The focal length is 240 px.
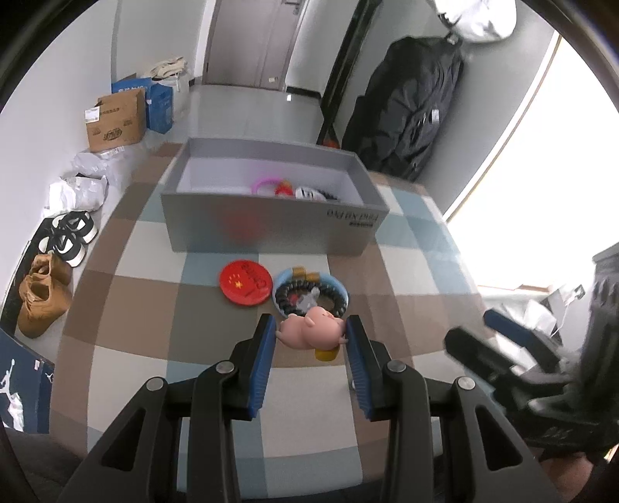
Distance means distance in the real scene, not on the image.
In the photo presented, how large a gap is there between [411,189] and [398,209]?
3.27 inches

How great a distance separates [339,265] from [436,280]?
0.394 feet

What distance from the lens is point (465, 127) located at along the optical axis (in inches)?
14.17

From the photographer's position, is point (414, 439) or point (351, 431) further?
point (351, 431)

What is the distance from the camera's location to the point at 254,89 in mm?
1811

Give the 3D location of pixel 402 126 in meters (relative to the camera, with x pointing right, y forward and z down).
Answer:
(0.200, 0.420, -0.294)

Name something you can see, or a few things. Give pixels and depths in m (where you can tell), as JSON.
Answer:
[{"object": "pink pig charm", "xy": [310, 329], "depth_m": 0.109}, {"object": "red round badge", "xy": [245, 283], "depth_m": 0.176}, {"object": "pink bangle", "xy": [264, 182]}, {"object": "black backpack", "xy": [409, 104], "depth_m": 0.376}, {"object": "blue ring", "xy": [340, 288]}, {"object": "black bead bracelet", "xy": [285, 301]}]

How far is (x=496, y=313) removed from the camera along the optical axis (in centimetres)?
16.1

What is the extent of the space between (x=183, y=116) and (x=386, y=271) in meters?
1.630

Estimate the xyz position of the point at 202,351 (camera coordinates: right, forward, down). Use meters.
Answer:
(-0.071, 0.142, 0.059)

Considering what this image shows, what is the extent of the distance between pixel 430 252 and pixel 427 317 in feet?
0.316

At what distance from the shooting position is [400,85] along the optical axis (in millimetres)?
362

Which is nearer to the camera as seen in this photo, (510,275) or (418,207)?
(418,207)

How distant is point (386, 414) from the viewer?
63 millimetres

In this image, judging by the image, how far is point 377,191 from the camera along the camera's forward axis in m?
0.204

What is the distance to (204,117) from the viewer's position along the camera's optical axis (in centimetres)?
122.8

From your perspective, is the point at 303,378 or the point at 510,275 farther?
the point at 510,275

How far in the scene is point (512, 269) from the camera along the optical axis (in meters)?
0.661
